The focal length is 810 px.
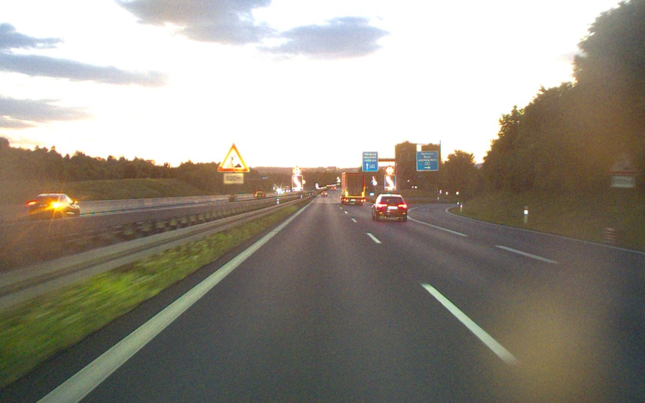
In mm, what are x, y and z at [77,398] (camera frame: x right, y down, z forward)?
(-1804, 1384, 6007)

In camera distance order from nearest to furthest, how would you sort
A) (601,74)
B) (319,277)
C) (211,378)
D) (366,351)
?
1. (211,378)
2. (366,351)
3. (319,277)
4. (601,74)

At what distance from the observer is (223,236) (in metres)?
24.0

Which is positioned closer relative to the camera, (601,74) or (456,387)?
(456,387)

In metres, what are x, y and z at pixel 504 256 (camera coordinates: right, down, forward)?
(4.48, 1.29, 19.76)

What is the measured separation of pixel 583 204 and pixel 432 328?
37.8m

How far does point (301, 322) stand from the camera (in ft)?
30.7

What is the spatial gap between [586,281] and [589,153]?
34.8 meters

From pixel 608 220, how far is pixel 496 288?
24.5 metres

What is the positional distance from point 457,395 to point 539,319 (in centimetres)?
415

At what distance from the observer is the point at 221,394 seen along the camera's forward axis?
6.11 meters

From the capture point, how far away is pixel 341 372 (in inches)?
272

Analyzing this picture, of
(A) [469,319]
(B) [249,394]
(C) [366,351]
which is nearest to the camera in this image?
(B) [249,394]

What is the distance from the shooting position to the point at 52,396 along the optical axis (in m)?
6.03

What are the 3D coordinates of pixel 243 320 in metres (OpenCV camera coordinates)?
(-0.94, 1.34, 9.61)

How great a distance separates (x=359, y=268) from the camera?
54.0ft

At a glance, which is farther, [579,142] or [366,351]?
[579,142]

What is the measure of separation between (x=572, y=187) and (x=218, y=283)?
38.6m

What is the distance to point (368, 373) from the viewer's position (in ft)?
22.7

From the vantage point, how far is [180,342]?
8210mm

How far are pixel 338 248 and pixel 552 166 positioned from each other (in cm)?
4005

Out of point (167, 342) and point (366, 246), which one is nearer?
point (167, 342)

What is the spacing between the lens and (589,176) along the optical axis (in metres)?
46.3
